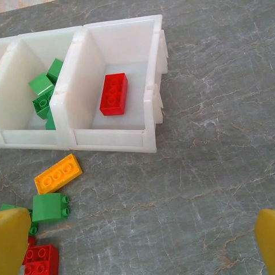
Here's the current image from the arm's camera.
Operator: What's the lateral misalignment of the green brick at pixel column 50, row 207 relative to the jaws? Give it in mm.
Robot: 114 mm to the left or so.
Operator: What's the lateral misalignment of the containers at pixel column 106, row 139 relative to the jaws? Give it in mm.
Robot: 46 mm to the left or so.
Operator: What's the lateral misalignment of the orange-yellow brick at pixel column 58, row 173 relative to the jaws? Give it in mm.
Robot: 117 mm to the left or so.
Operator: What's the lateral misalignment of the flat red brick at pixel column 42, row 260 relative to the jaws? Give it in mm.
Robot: 115 mm to the left or so.
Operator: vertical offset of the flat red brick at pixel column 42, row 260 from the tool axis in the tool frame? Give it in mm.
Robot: Just 167 mm down.
